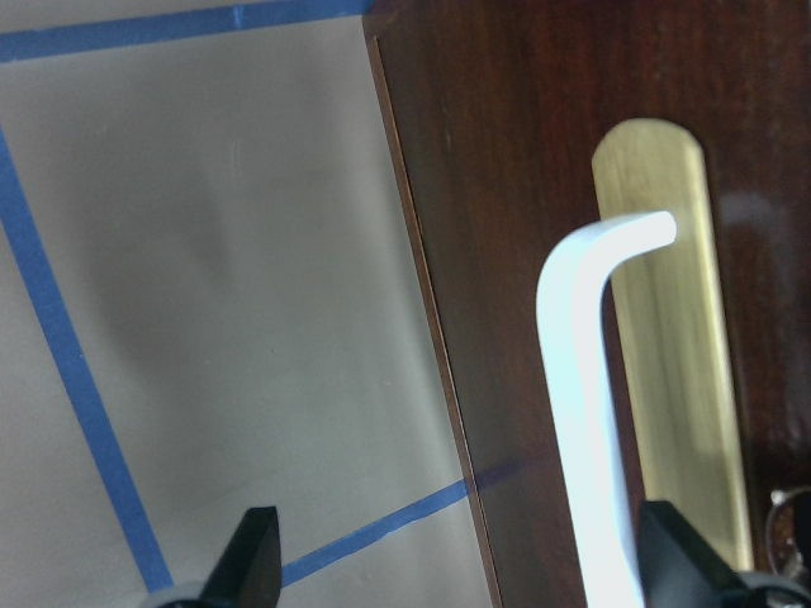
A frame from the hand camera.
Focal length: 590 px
Need to align with the white loop handle at x=583, y=419: what's my horizontal and vertical correction? Reply in plain English.
Answer: Approximately 0.025 metres to the right and 0.037 metres up.
